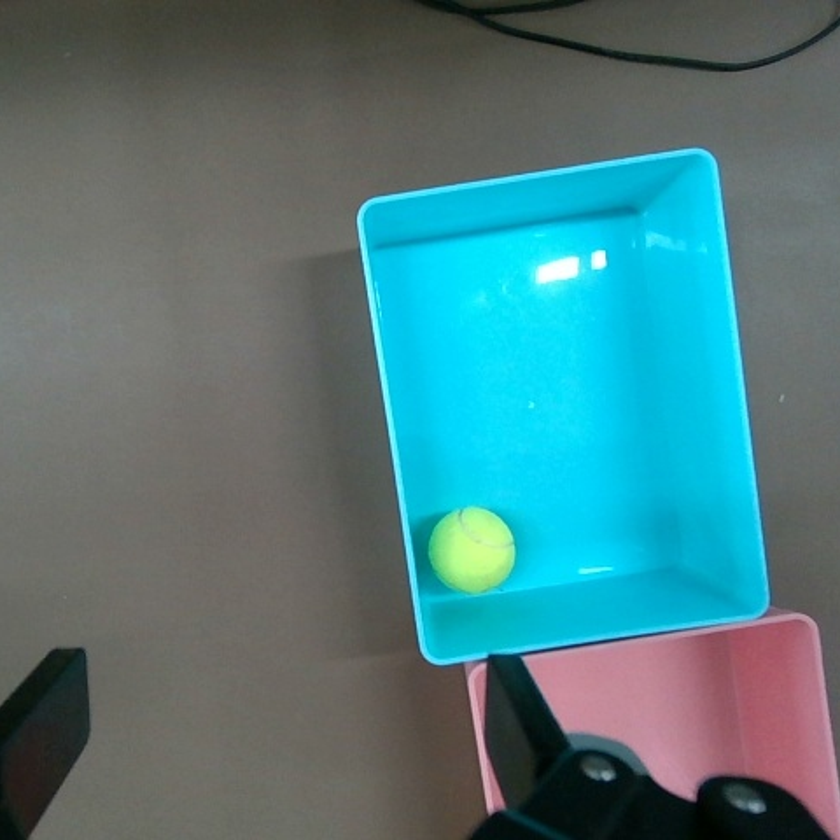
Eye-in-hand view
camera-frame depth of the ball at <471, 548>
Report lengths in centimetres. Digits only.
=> 50.6
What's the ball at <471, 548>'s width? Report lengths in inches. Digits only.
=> 2.6
